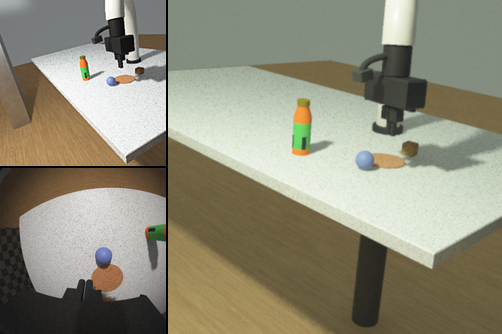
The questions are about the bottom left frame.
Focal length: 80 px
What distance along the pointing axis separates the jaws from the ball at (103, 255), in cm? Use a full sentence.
The along-axis distance from the fingertips to the ball at (103, 255) works out to 4.3 cm.
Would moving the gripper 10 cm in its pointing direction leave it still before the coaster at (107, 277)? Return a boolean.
false
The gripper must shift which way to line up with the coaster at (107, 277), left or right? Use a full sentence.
Relative to the gripper, the coaster at (107, 277) is on the right.
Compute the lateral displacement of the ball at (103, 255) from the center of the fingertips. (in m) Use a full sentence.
Relative to the jaws, the side-to-side position of the ball at (103, 255) is 0.036 m to the right.
